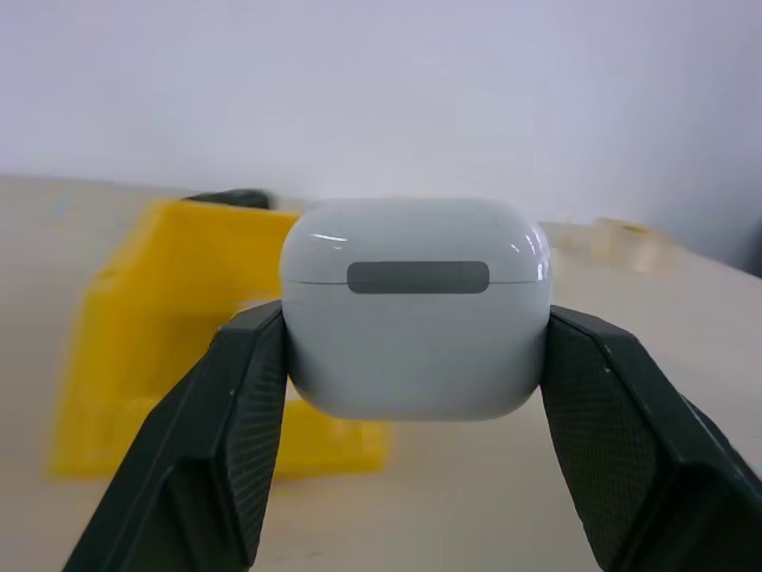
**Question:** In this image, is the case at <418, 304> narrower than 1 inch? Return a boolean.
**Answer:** False

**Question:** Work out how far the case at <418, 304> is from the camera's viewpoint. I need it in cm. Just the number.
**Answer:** 8.6

